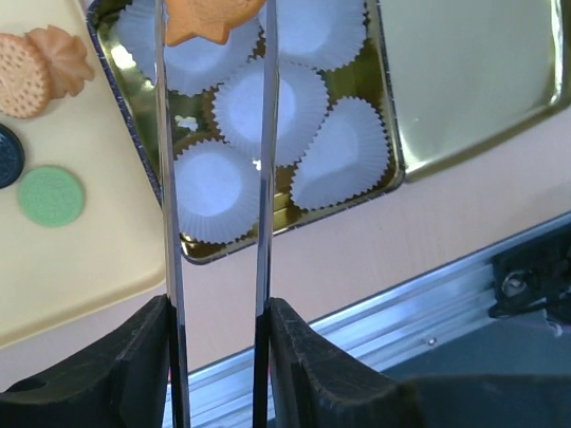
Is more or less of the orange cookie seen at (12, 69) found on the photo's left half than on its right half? More.
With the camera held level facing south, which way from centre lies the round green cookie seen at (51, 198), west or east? East.
